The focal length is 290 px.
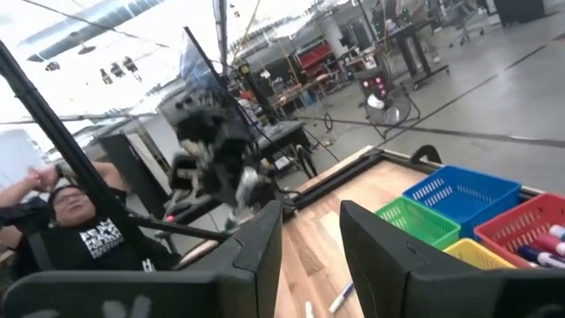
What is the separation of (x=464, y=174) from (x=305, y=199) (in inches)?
17.09

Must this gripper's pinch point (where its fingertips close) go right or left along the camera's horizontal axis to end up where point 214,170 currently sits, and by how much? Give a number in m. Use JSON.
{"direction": "left", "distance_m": 0.120}

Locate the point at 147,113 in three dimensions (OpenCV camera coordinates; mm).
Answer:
(-1904, -663, 4012)

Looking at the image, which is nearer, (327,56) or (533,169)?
(533,169)

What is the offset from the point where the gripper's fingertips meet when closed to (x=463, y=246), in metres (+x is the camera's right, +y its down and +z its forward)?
(0.227, 0.095, 0.265)

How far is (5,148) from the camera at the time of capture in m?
3.286

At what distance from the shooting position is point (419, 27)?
13.690 ft

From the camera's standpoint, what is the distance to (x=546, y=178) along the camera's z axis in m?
1.652

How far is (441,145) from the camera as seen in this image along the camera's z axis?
8.581 feet

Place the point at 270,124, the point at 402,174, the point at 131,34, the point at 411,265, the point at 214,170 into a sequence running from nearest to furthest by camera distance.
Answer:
the point at 411,265 < the point at 214,170 < the point at 402,174 < the point at 270,124 < the point at 131,34

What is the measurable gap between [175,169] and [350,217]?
40.6cm

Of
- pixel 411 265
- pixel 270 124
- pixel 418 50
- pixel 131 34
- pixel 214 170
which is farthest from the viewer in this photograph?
pixel 418 50

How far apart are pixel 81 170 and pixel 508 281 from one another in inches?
33.81

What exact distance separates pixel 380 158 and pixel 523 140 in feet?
6.248

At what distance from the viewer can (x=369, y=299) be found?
0.260ft

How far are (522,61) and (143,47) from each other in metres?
4.766

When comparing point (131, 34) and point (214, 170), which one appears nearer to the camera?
point (214, 170)

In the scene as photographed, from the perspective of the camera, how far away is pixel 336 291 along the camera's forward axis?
48.9 cm

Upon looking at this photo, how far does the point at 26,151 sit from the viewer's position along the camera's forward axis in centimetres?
343.9

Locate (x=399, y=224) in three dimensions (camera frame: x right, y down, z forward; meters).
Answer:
(0.219, 0.121, 0.540)

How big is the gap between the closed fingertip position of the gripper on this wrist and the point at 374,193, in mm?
653

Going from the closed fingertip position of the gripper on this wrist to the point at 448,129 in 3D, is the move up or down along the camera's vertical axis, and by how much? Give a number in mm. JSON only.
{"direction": "up", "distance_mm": 326}

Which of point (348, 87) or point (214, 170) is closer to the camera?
point (214, 170)

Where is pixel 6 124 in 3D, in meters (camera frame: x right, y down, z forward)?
(-3.245, -0.429, 3.330)

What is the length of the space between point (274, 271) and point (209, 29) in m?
4.265

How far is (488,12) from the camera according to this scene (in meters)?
4.381

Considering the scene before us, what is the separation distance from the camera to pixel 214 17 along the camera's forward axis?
3.767 m
